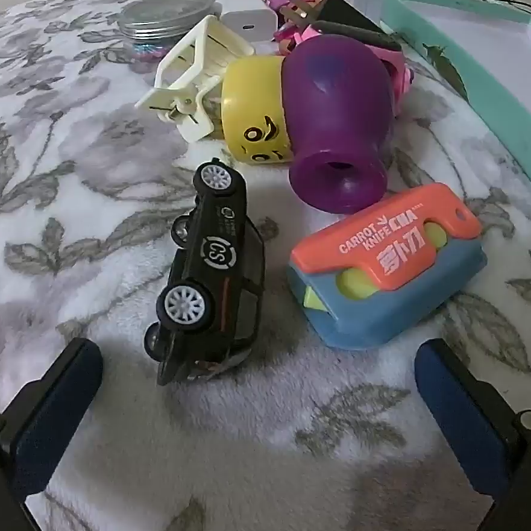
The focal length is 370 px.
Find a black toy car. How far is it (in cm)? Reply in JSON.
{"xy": [210, 287], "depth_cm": 9.2}
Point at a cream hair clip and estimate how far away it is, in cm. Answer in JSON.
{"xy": [191, 82], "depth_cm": 14.8}
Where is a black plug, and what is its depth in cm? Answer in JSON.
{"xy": [336, 15], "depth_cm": 16.3}
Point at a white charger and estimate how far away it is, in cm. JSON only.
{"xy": [246, 18], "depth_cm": 22.6}
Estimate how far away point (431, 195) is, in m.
0.122
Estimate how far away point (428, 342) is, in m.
0.101
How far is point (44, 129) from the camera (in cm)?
18.5
